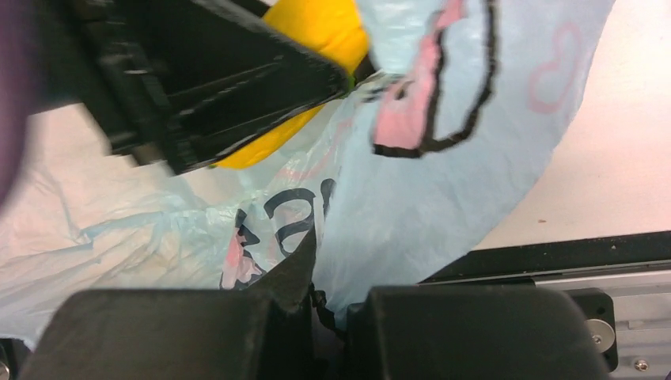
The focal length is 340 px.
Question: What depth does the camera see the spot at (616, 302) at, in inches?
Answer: 10.9 inches

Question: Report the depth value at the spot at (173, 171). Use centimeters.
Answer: 13.3 centimeters

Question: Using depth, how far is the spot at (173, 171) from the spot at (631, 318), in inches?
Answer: 14.0 inches

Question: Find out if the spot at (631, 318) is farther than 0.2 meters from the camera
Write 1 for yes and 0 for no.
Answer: 1

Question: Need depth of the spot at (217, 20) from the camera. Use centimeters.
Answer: 12.1 centimeters

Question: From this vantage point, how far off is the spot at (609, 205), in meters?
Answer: 0.267 meters

